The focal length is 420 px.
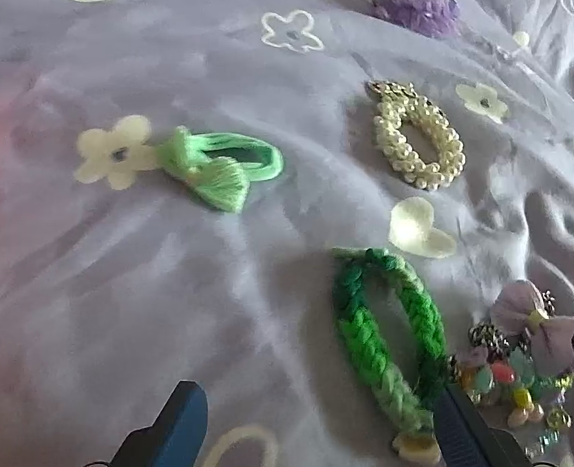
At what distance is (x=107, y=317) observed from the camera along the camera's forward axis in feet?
0.484

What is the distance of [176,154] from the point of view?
0.573ft

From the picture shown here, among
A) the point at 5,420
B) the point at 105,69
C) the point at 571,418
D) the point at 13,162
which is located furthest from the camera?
the point at 105,69

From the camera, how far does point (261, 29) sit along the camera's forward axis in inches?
10.06

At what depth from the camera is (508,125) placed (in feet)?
0.891

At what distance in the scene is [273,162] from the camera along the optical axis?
18.8cm

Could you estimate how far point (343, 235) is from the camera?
189mm

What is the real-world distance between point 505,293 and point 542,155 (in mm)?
136

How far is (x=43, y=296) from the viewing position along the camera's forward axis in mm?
146

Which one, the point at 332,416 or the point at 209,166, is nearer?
the point at 332,416

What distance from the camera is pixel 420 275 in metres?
0.187

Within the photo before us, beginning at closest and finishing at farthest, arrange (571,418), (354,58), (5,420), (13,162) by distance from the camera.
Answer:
(5,420) → (571,418) → (13,162) → (354,58)

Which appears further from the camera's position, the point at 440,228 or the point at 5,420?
the point at 440,228

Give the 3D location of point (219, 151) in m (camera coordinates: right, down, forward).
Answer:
(-0.031, -0.038, 0.193)

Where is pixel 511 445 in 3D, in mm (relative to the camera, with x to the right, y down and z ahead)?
(49, 46, 76)

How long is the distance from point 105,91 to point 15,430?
0.546 ft

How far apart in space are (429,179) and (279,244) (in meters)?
0.094

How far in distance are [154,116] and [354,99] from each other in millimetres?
114

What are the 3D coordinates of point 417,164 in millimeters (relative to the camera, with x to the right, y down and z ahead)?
(68, -37, 216)

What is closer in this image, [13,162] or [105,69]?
[13,162]

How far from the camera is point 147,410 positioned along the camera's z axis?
0.132 metres

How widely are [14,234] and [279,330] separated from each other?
0.398 ft

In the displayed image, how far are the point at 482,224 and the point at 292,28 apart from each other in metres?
0.176
